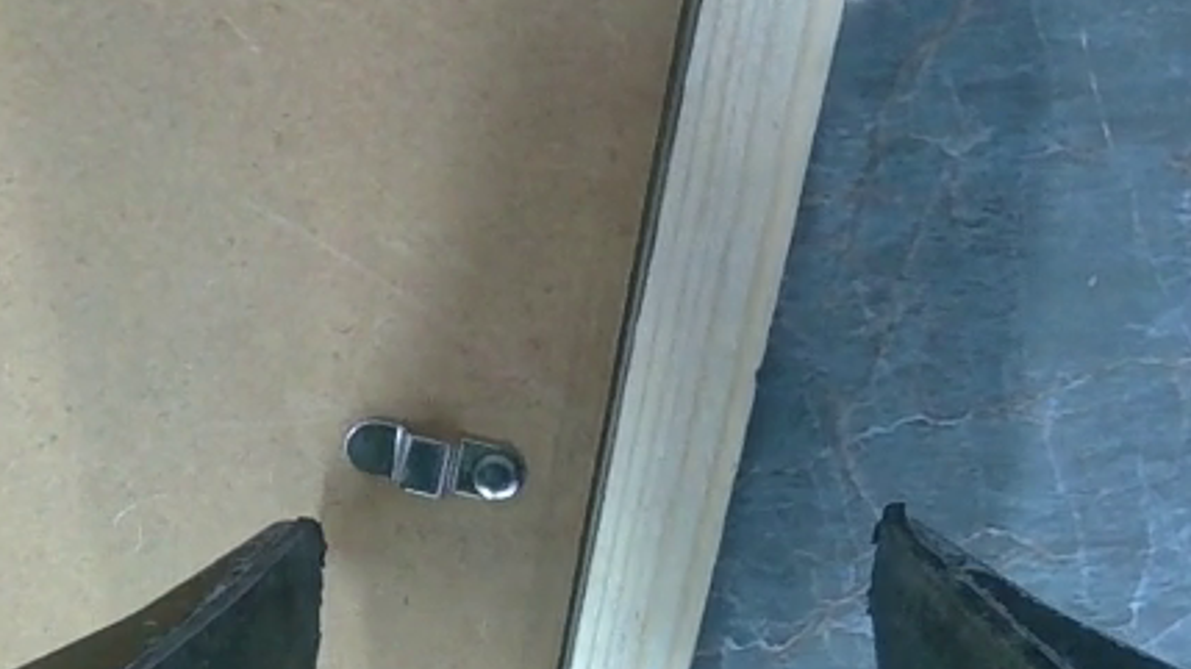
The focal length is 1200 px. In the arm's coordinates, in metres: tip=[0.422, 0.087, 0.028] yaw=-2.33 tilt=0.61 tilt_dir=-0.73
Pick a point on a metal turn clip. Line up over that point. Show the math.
Metal turn clip: pixel (437, 462)
Going straight down, the gripper lands at: (594, 544)
Offset right in the picture ≈ -0.020 m
Offset up in the picture ≈ 0.008 m
Picture right, in the arm's axes = (cos(yaw), sin(yaw)) = (cos(-2.33), sin(-2.33)) = (-0.688, -0.725)
Picture up, in the arm's axes = (-sin(yaw), cos(yaw)) = (0.725, -0.688)
Move = offset right × picture right + offset up × picture up = -0.020 × (-0.688, -0.725) + 0.008 × (0.725, -0.688) = (0.020, 0.009) m
New position = tip + move = (0.422, 0.087) + (0.020, 0.009) = (0.442, 0.096) m
Distance to move = √(0.020² + 0.009²) = 0.022 m
Lined up already (within 0.02 m)? 0.022 ≥ 0.02, so no
